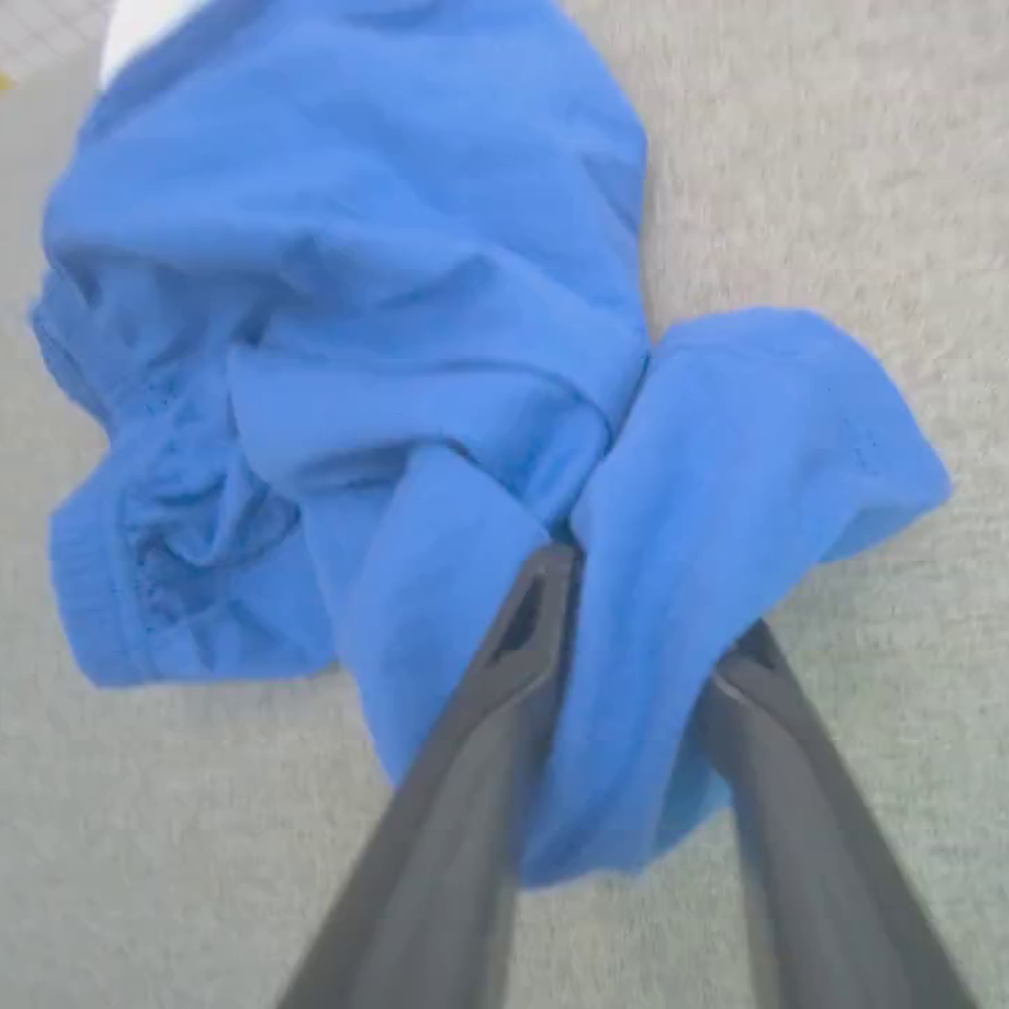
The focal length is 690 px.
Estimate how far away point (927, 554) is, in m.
0.138
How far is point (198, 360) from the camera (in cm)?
17.7
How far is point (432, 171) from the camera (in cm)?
16.4
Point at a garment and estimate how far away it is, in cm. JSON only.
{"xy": [339, 310], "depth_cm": 15.1}
